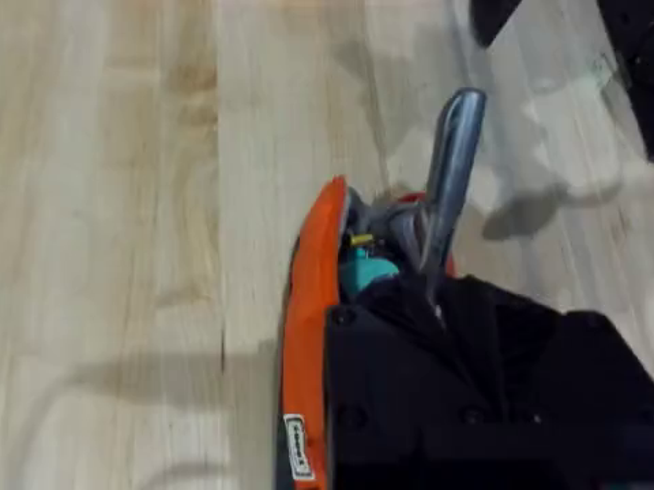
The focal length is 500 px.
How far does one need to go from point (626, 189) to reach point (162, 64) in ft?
1.350

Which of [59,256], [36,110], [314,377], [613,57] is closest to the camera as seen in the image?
[314,377]

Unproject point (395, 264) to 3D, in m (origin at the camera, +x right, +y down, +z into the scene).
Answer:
(0.047, 0.014, 0.343)

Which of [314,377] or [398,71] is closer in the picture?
[314,377]

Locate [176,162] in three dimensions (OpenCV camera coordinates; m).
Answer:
(-0.117, -0.064, 0.386)

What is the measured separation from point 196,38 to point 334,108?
134 millimetres

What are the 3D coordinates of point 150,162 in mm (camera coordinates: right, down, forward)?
(-137, -64, 383)

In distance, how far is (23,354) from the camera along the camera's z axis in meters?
0.323

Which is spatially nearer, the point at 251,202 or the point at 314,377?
the point at 314,377

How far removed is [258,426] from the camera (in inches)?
12.93

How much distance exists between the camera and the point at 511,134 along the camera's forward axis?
0.439 m

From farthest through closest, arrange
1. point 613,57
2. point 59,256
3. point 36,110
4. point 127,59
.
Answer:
1. point 613,57
2. point 127,59
3. point 36,110
4. point 59,256

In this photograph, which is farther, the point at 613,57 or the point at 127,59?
the point at 613,57

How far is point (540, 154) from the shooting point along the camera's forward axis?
1.431 ft

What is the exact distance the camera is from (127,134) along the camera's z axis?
15.28 inches

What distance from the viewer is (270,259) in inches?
14.55

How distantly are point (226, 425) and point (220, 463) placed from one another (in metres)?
0.023

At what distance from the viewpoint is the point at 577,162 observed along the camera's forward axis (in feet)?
1.440

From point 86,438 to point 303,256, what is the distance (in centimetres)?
18.1

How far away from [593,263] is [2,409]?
17.44 inches

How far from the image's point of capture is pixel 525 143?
17.25 inches

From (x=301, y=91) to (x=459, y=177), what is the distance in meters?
0.265

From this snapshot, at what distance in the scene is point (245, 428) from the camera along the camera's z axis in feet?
1.073
